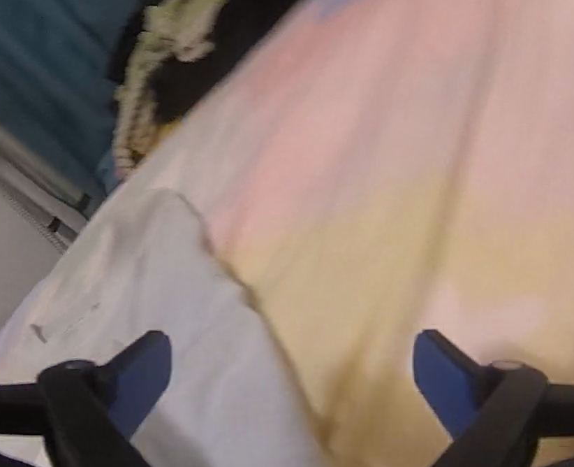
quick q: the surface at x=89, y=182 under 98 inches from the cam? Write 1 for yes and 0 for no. 1
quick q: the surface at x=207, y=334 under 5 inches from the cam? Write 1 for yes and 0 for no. 0
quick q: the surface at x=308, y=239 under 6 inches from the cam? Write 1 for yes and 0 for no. 0
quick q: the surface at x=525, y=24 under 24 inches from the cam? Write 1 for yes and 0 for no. 1
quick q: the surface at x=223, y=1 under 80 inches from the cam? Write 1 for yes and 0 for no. 1
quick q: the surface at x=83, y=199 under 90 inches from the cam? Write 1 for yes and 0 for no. 1
